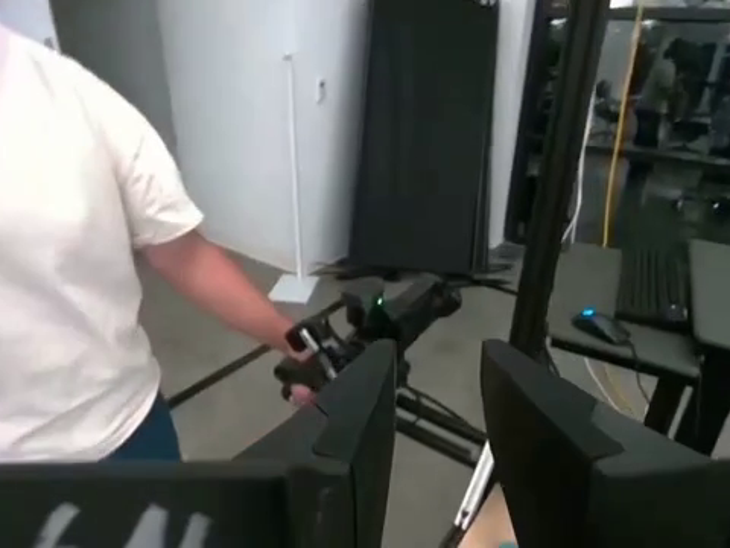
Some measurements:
1. ok so the spot at (x=333, y=420) and the spot at (x=482, y=320), which one is further away from the camera in this shot
The spot at (x=482, y=320)
2. Find the real distance, not the image one, between the spot at (x=333, y=420) and the spot at (x=482, y=320).
10.2 feet
3. does the spot at (x=28, y=516) exceed 0.2 feet in distance from the camera
Yes or no?
No
